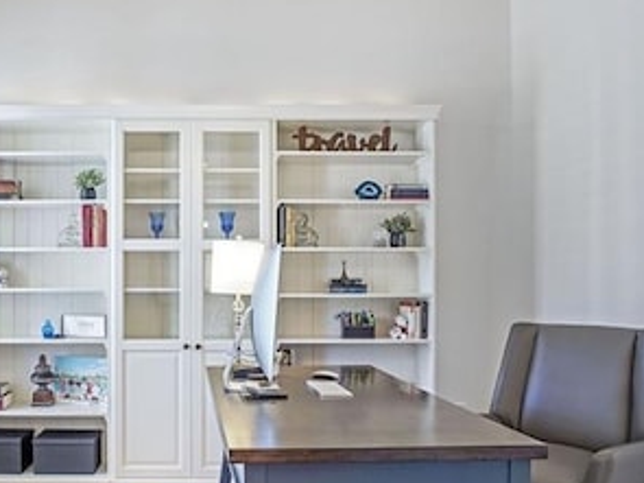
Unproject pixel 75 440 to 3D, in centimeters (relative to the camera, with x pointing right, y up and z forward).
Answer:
(-137, -111, 424)

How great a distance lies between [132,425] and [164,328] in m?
0.58

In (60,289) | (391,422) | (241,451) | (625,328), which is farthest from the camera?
(60,289)

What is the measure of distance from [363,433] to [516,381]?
1.78m

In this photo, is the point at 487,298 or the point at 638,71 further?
the point at 487,298

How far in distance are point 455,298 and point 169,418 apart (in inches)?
74.1

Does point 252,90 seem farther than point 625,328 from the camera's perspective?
Yes

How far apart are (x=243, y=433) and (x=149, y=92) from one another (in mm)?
3198

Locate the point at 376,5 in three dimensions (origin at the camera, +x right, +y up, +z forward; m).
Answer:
(0.31, 1.42, 4.98)

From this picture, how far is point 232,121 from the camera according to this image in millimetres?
4486

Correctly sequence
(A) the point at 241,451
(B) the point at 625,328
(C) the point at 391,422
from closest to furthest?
(A) the point at 241,451 < (C) the point at 391,422 < (B) the point at 625,328

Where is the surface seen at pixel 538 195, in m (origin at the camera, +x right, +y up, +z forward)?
(1.18, 0.25, 4.71)

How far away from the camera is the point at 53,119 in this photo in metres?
4.36

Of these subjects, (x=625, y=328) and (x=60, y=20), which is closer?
(x=625, y=328)

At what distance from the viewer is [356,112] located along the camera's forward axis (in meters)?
4.62

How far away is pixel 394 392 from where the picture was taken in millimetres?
2783

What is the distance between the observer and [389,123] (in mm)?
4881

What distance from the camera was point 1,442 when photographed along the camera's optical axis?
4.14 metres

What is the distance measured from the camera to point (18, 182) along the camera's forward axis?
4.52 meters

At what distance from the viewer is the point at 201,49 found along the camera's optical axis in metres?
4.79

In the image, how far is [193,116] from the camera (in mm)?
4421

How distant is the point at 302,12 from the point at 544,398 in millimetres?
2699

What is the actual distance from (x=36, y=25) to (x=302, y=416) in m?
3.43
